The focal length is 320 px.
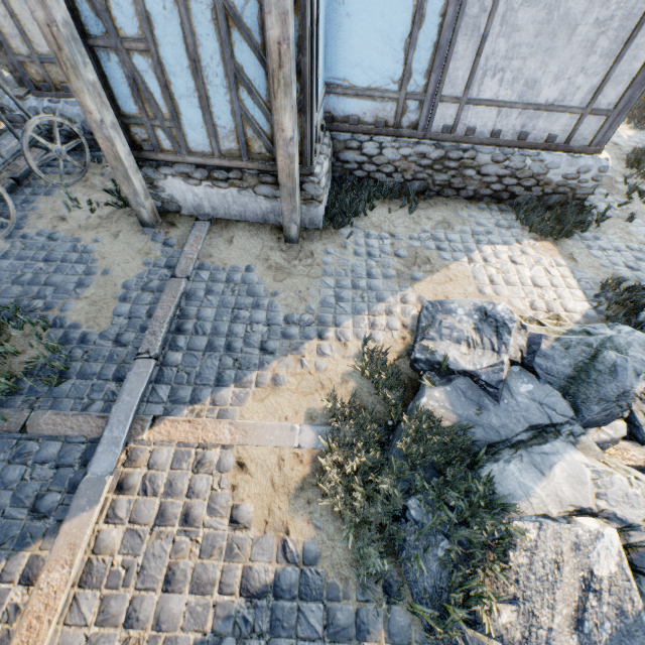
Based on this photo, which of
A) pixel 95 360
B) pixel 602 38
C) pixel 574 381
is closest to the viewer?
pixel 574 381

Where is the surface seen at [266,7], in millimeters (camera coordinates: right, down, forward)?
(-560, -3151, 3227)

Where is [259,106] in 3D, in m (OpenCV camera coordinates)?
(-0.86, -2.96, 4.42)

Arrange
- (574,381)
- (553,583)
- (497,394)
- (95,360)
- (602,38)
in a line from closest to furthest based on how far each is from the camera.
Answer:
(553,583)
(497,394)
(574,381)
(95,360)
(602,38)

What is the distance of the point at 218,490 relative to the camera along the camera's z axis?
3.39m

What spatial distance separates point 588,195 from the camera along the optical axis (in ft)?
20.3

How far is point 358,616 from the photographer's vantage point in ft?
9.34

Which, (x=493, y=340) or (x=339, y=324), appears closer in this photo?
(x=493, y=340)

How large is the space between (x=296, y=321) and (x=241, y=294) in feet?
3.30

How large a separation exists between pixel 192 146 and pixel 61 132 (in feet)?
14.1

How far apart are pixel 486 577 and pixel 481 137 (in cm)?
644

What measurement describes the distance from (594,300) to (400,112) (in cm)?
446

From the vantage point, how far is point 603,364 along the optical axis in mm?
3855

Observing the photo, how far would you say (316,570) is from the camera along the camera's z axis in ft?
9.92

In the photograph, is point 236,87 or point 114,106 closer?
point 236,87

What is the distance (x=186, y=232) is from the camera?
5766mm

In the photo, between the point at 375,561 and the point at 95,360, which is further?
the point at 95,360

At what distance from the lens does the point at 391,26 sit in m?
4.78

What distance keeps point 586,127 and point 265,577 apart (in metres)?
7.97

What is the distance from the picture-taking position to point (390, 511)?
3.17m

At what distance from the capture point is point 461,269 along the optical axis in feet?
17.7

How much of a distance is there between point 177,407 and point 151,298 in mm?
1881

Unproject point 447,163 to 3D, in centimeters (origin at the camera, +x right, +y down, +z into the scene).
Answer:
(235, -298, 605)
